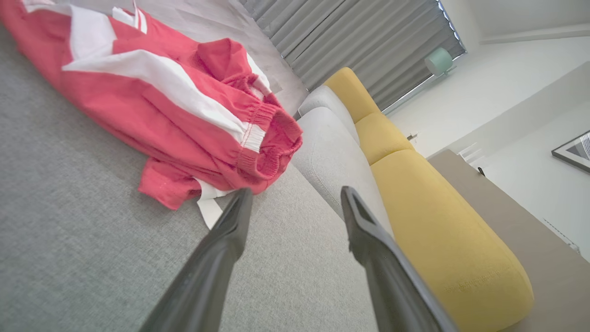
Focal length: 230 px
Is it pixel [411, 252] or pixel [509, 119] that's farther from the camera? Answer: pixel [509, 119]
How far back from the lens is pixel [376, 132]? Report lengths in m. Answer: 2.09
Please compute the straight-line distance between pixel [522, 75] and pixel [363, 107]. Report lengths in m. Answer: 1.41
Estimate the real-world distance between pixel [499, 72] and pixel [376, 132]. Report lengths in m. Answer: 1.35
Give me the range from the camera to pixel [499, 72]. Report lengths in m. Answer: 2.08
Could you check which is nearer to the camera, pixel [363, 107] or pixel [522, 214]? Answer: pixel [522, 214]
Depth reading at pixel [522, 75]? Report lengths in m. Answer: 1.78
How far apart are pixel [509, 119] and pixel [522, 214] in real space, point to point? Report lengths in m. Answer: 0.98
